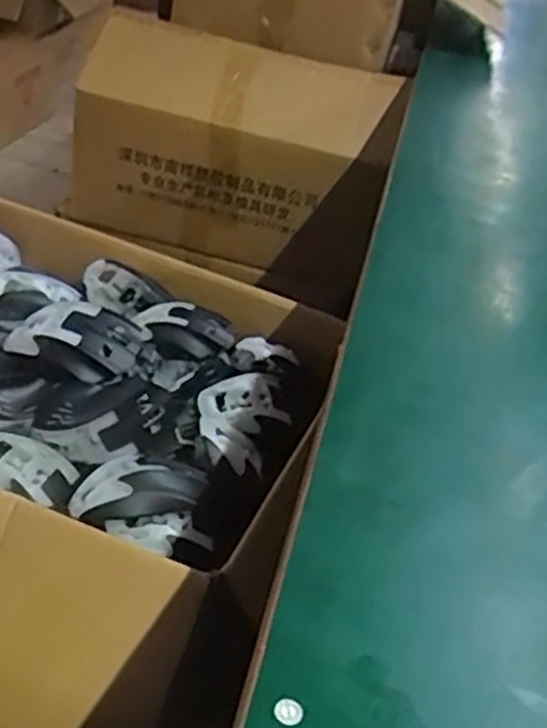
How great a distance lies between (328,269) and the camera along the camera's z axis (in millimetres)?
1137

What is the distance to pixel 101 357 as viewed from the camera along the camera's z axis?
63.9 cm

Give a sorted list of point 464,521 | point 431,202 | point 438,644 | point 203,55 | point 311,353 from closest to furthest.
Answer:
point 438,644 → point 464,521 → point 431,202 → point 311,353 → point 203,55

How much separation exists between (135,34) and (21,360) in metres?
0.790

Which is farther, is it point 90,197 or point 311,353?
point 90,197

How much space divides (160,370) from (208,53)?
613mm

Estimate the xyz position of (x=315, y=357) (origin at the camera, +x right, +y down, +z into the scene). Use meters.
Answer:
(0.042, -0.006, 0.809)

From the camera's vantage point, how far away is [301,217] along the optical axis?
118.6 centimetres

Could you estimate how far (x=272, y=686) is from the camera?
0.976ft

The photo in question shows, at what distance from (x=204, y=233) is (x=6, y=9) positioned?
63.19 inches

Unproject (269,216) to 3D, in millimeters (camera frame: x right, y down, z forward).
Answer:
(-6, -219, 1197)

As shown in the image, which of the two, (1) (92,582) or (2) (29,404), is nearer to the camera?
(1) (92,582)

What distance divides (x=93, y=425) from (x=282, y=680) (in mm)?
347

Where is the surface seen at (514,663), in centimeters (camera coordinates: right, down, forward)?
(9.9, 12.3, 32.7)

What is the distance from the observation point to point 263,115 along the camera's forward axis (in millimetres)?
1317

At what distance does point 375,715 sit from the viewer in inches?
11.65

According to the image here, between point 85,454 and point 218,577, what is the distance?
194 mm

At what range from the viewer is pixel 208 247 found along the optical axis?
127.2 centimetres

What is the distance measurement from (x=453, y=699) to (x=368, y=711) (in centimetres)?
3.6

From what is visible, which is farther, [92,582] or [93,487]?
[93,487]

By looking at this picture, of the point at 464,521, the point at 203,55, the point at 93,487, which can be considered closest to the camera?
the point at 464,521

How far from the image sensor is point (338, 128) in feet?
4.056

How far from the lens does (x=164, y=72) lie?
1.225m
